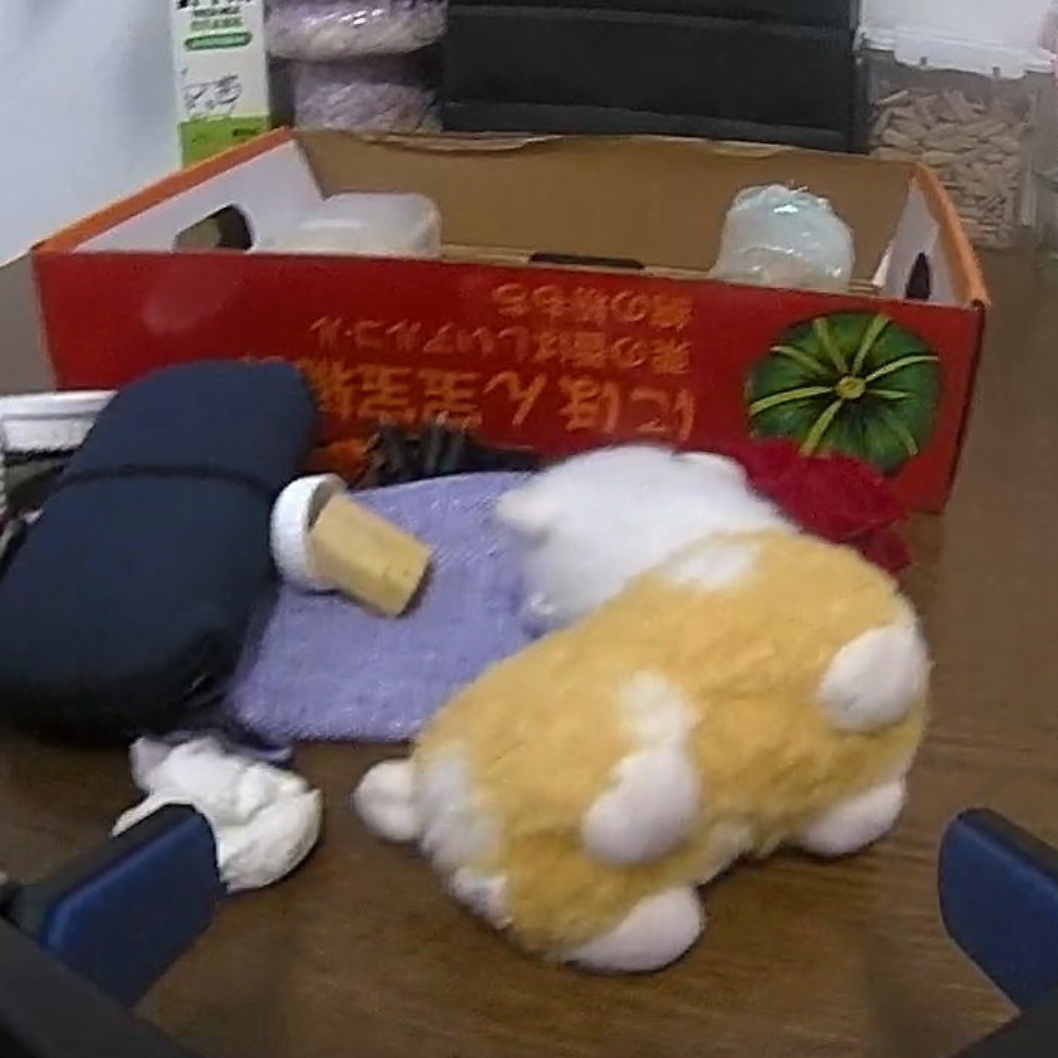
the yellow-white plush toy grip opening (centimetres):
5.3
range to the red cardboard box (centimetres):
33.5
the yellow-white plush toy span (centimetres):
9.7
